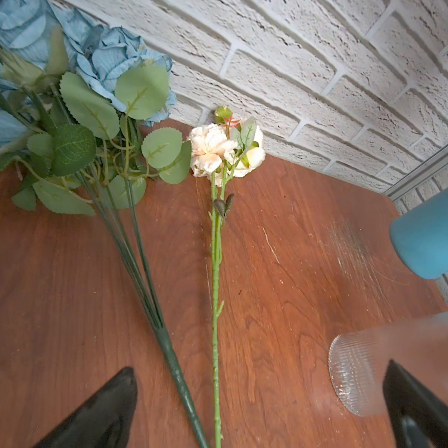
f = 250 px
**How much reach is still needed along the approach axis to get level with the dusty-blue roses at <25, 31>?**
13.7 cm.

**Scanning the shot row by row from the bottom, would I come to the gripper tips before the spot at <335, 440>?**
No.

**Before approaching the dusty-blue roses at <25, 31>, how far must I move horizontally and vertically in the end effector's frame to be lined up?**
Left: 14.7 cm / up: 12.4 cm.

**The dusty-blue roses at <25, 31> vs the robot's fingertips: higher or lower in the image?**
Higher.

